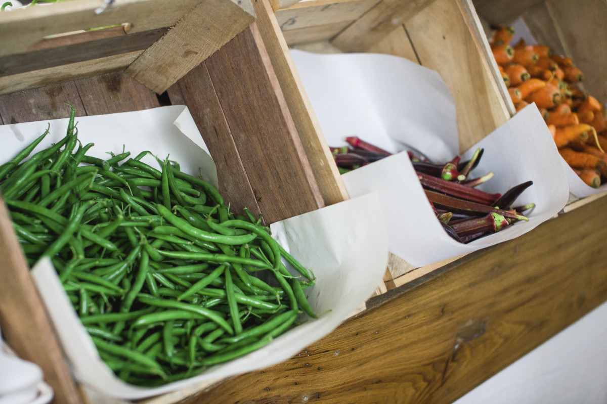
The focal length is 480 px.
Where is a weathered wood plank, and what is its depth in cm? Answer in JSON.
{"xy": [263, 128], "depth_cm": 51.1}
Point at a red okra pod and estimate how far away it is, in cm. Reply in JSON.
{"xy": [468, 206], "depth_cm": 64.7}
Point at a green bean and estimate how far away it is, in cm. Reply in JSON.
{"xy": [190, 309], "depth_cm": 42.8}
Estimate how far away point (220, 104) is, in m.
0.55
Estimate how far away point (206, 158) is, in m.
0.57
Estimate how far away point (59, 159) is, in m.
0.47
